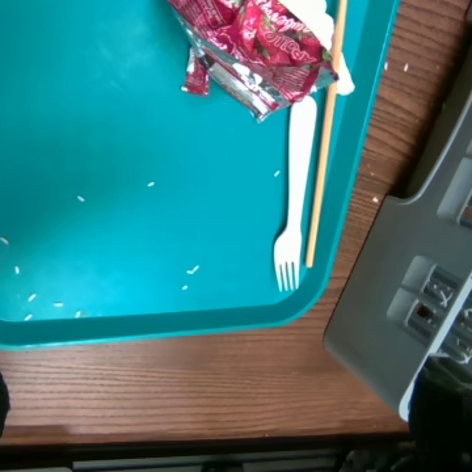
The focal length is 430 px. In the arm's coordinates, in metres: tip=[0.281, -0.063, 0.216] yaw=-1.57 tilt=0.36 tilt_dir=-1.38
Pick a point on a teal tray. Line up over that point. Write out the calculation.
Teal tray: pixel (49, 76)
Where the gripper would land: (97, 168)
Error right in the picture ~ -0.024 m
Error up in the picture ~ 0.059 m
Picture right, in the arm's axes = (cos(yaw), sin(yaw)) = (cos(-1.57), sin(-1.57)) = (0.001, -1.000)
Picture up, in the arm's axes = (-sin(yaw), cos(yaw)) = (1.000, 0.001)
Move = error right * picture right + error up * picture up = -0.024 * (0.001, -1.000) + 0.059 * (1.000, 0.001) = (0.059, 0.024) m
Goal = tip + move = (0.281, -0.063) + (0.059, 0.024) = (0.340, -0.039) m
Distance to move = sqrt(0.059**2 + 0.024**2) = 0.064 m
Already lined up (within 0.02 m)? 0.064 >= 0.02, so no
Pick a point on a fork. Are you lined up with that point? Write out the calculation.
Fork: pixel (285, 256)
Where the gripper would land: (97, 168)
Error right in the picture ~ 0.148 m
Error up in the picture ~ -0.084 m
Picture right, in the arm's axes = (cos(yaw), sin(yaw)) = (cos(-1.57), sin(-1.57)) = (0.001, -1.000)
Picture up, in the arm's axes = (-sin(yaw), cos(yaw)) = (1.000, 0.001)
Move = error right * picture right + error up * picture up = 0.148 * (0.001, -1.000) + (-0.084) * (1.000, 0.001) = (-0.084, -0.148) m
Goal = tip + move = (0.281, -0.063) + (-0.084, -0.148) = (0.197, -0.211) m
Distance to move = sqrt((-0.084)**2 + (-0.148)**2) = 0.170 m
Lined up (within 0.02 m)? 0.170 >= 0.02, so no
